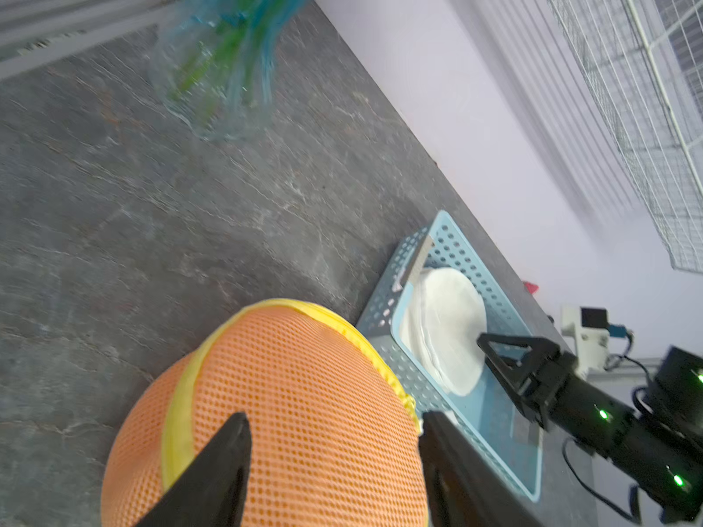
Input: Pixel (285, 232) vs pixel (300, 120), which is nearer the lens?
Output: pixel (285, 232)
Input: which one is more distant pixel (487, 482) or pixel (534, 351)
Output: pixel (534, 351)
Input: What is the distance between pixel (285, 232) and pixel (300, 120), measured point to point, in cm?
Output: 16.1
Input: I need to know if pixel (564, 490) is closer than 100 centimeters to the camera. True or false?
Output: True
